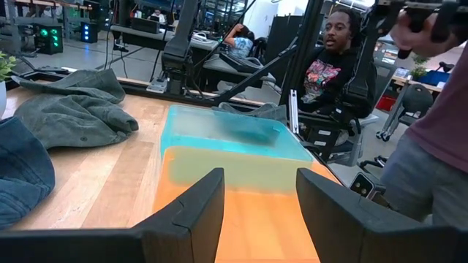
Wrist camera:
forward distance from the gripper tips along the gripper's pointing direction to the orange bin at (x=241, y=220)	177 mm
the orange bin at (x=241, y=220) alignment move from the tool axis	3 mm left / 175 mm down
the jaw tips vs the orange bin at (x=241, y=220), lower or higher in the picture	higher
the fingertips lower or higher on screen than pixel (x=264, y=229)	higher
